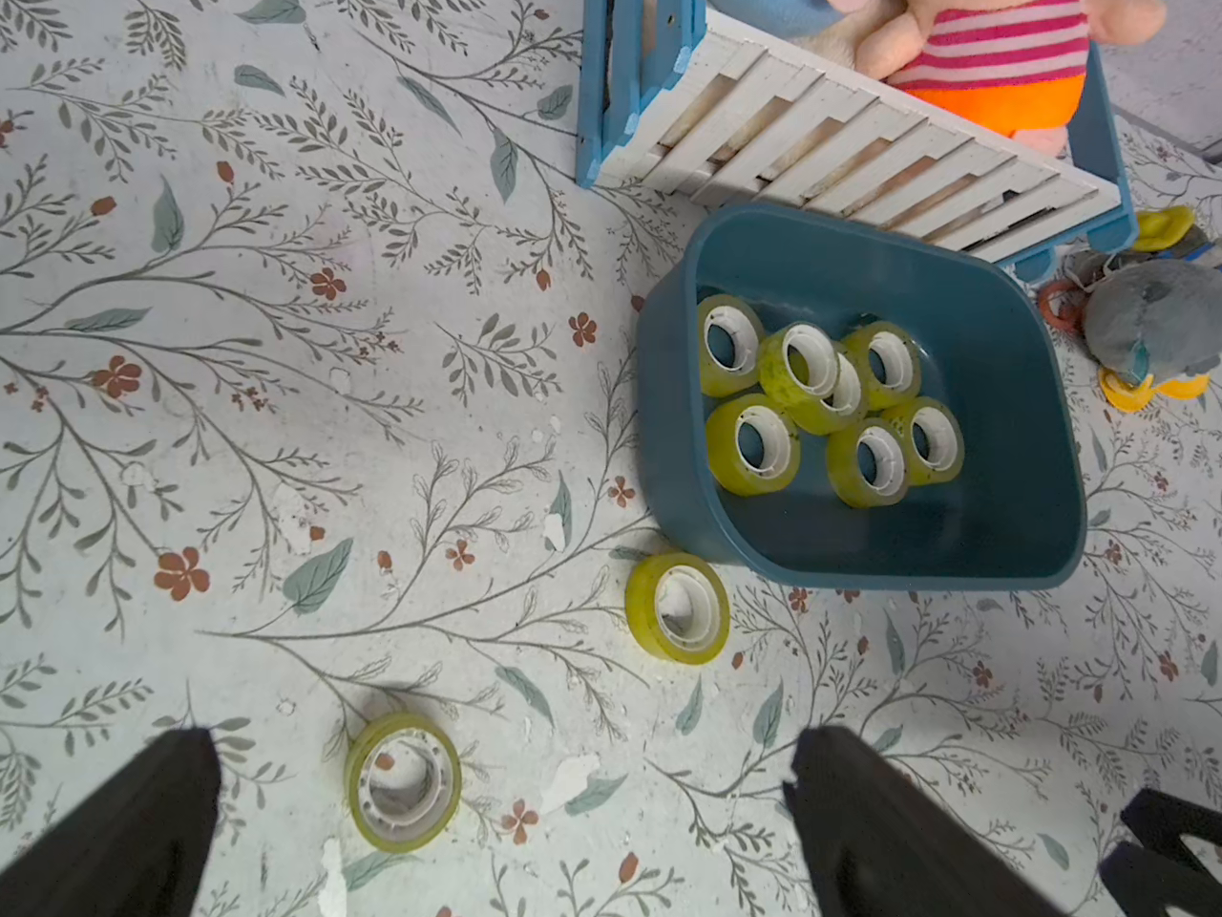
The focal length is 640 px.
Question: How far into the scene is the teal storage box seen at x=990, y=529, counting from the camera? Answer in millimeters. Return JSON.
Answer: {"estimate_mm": 377}

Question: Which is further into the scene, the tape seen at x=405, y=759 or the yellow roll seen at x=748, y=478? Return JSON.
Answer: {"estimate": "yellow roll"}

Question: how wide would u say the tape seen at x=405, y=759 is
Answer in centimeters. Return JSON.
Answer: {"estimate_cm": 4.3}

